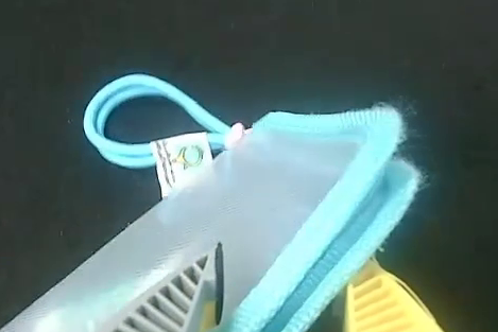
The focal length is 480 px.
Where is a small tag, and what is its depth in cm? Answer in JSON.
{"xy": [183, 159], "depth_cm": 25.7}
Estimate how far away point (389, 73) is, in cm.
30.7
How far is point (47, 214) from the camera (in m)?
0.26
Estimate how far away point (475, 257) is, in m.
0.25
